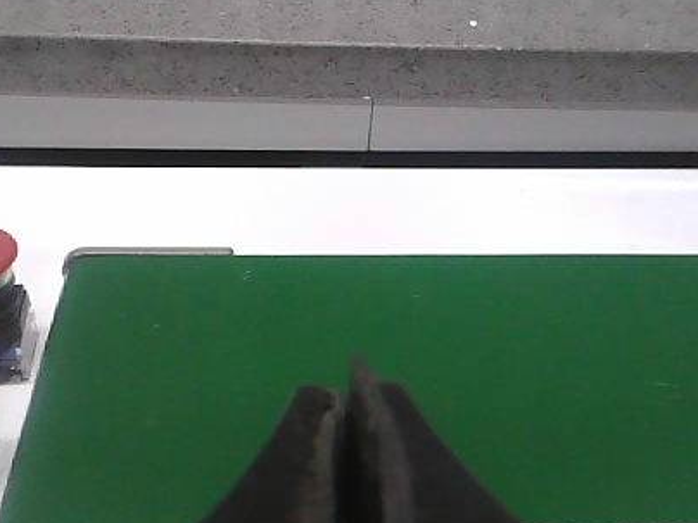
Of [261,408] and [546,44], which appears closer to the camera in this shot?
[261,408]

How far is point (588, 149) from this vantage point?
600 mm

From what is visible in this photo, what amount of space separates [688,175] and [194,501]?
0.442 meters

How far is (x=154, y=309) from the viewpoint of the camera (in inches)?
14.94

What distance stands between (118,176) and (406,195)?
7.59 inches

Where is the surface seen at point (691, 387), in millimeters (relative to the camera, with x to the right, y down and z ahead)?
(145, 53, 363)

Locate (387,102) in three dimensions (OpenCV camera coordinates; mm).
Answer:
(26, -105, 557)

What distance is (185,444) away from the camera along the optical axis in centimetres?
32.8

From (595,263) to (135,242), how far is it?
0.269 metres

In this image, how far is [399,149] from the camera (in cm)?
59.0

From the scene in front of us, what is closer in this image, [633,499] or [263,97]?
[633,499]

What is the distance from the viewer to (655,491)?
32.5cm

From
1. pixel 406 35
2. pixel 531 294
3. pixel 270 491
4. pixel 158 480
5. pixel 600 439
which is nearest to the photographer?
pixel 270 491

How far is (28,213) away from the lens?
53.0 cm

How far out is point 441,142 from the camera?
587 mm

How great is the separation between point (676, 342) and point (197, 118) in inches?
12.97

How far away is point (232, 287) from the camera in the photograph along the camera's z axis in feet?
1.289

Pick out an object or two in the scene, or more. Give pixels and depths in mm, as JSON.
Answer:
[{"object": "white table", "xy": [479, 187], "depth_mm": 579}, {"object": "green belt", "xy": [479, 377], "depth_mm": 361}]
